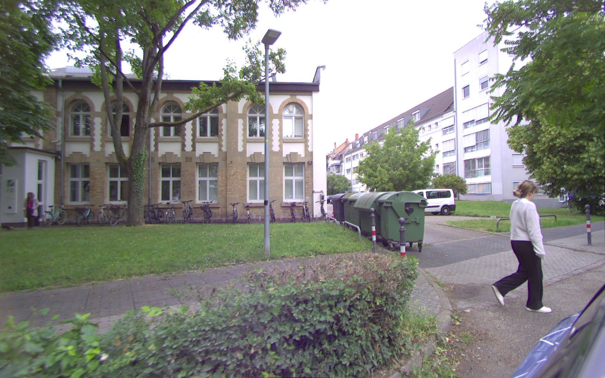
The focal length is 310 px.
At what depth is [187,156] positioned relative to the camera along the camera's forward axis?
703 inches

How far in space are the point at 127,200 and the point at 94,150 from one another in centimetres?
775

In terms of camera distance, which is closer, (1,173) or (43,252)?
(43,252)

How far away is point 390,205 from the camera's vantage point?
7753mm

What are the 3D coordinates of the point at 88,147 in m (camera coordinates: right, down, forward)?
(-11.76, -2.04, 17.52)

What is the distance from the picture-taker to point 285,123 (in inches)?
747

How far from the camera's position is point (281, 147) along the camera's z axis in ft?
60.0

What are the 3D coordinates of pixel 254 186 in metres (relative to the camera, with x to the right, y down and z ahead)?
(-2.66, 0.03, 18.80)

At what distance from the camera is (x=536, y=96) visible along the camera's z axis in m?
8.20

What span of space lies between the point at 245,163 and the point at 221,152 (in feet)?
4.92

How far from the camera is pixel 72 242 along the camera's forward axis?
8.37 m

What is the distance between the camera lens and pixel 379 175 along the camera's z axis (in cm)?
3303

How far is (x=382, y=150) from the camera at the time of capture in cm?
3720

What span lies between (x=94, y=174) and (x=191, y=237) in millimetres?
11953

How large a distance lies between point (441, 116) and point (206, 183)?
38846 mm

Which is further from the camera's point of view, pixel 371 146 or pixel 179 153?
pixel 371 146

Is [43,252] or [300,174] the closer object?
[43,252]

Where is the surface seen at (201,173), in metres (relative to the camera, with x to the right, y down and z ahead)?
(-5.75, -0.70, 18.62)

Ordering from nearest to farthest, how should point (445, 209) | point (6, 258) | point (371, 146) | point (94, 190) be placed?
point (6, 258) → point (94, 190) → point (445, 209) → point (371, 146)

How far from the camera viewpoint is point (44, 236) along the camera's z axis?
9876mm

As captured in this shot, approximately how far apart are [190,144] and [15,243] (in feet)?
33.8

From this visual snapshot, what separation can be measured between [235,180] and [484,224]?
40.7 ft

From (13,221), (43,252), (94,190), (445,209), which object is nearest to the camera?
(43,252)
